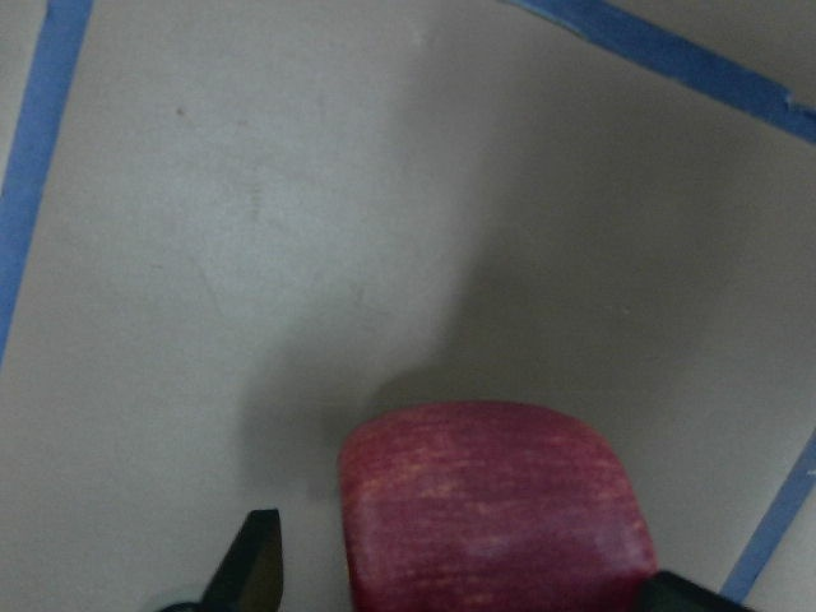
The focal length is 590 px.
What left-right and up-down translation of the end effector aligns it with the dark maroon apple located at (482, 506), leaving depth alone (millimeters)? Answer: 3 millimeters right, then 18 millimeters up.
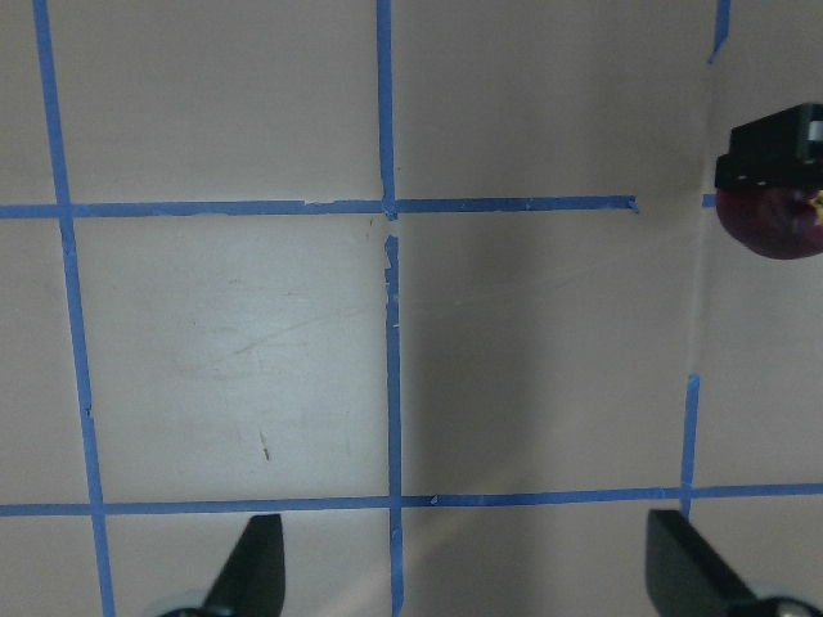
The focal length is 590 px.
What left-right and up-down translation of the end effector aligns it with the dark maroon apple located at (778, 221), leaving depth alone (millimeters)? Answer: 200 millimeters right, then 89 millimeters up.
